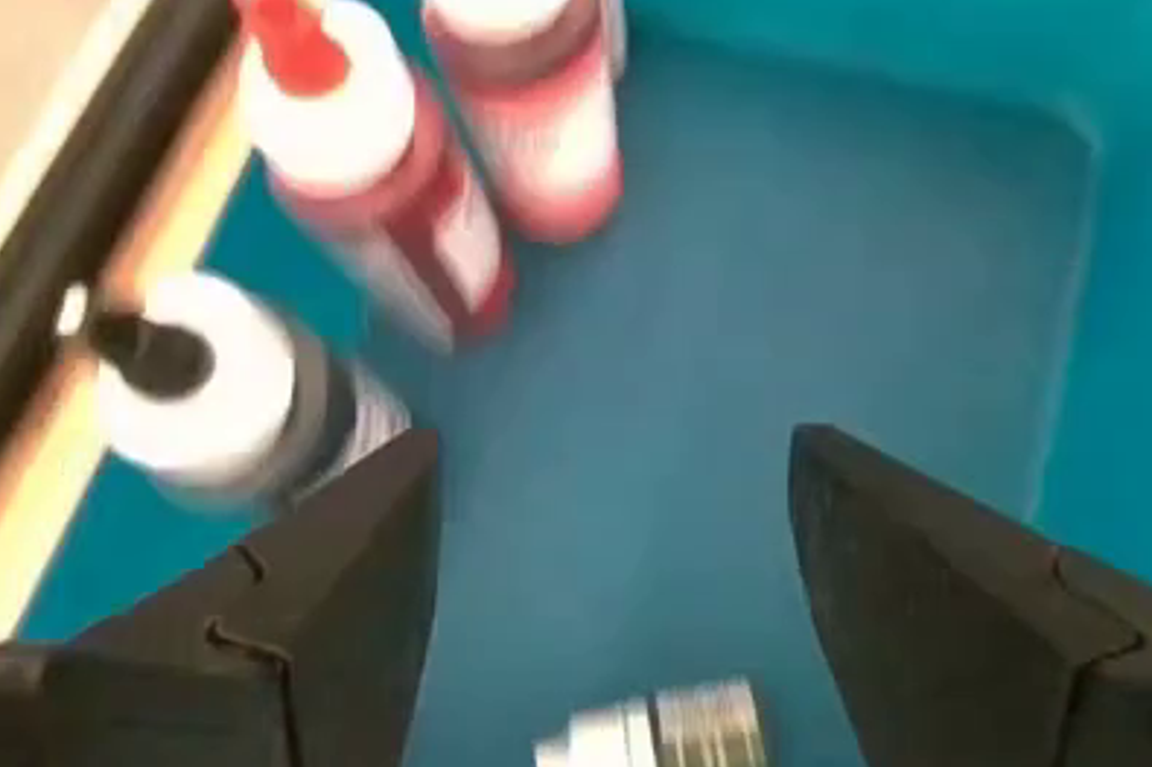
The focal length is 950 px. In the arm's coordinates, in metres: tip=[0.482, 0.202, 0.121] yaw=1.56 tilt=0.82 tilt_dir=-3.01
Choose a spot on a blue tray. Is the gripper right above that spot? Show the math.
Blue tray: at (928, 252)
Going straight down, the gripper lands at: (663, 622)
Offset right in the picture ≈ 0.070 m
Offset up in the picture ≈ 0.085 m
Picture right, in the arm's axes = (cos(yaw), sin(yaw)) = (cos(1.56), sin(1.56)) = (0.011, 1.000)
Picture up, in the arm's axes = (-sin(yaw), cos(yaw)) = (-1.000, 0.011)
Move = offset right × picture right + offset up × picture up = 0.070 × (0.011, 1.000) + 0.085 × (-1.000, 0.011) = (-0.084, 0.071) m
New position = tip + move = (0.482, 0.202) + (-0.084, 0.071) = (0.398, 0.273) m
Distance to move = √((-0.084)² + 0.071²) = 0.110 m
Lined up (within 0.02 m)? 0.110 ≥ 0.02, so no
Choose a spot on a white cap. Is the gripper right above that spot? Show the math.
White cap: at (196, 435)
Going straight down, the gripper lands at: (663, 622)
Offset right in the picture ≈ -0.065 m
Offset up in the picture ≈ 0.015 m
Picture right, in the arm's axes = (cos(yaw), sin(yaw)) = (cos(1.56), sin(1.56)) = (0.011, 1.000)
Picture up, in the arm's axes = (-sin(yaw), cos(yaw)) = (-1.000, 0.011)
Move = offset right × picture right + offset up × picture up = -0.065 × (0.011, 1.000) + 0.015 × (-1.000, 0.011) = (-0.016, -0.065) m
New position = tip + move = (0.482, 0.202) + (-0.016, -0.065) = (0.466, 0.137) m
Distance to move = √((-0.016)² + (-0.065)²) = 0.067 m
Lined up (within 0.02 m)? 0.067 ≥ 0.02, so no
